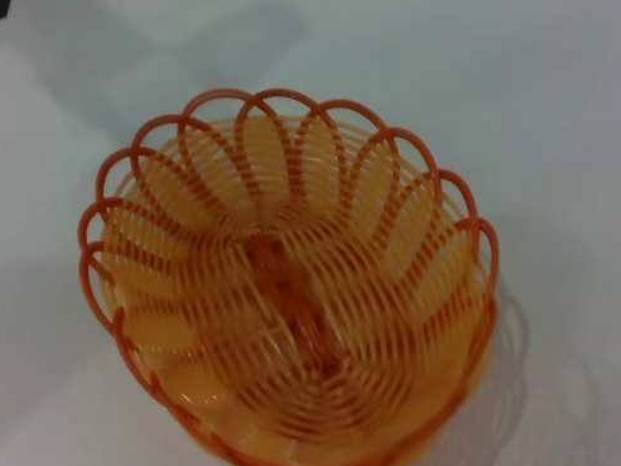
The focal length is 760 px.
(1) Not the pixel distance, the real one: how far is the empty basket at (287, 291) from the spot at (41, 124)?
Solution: 0.210 meters
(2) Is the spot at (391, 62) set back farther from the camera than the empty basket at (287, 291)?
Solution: yes
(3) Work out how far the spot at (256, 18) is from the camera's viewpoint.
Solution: 0.488 meters
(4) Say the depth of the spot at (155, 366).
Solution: 0.264 meters
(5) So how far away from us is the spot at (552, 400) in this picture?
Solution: 0.281 meters
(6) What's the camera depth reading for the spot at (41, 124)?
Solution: 0.432 meters
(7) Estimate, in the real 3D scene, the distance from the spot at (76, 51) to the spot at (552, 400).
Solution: 0.354 meters
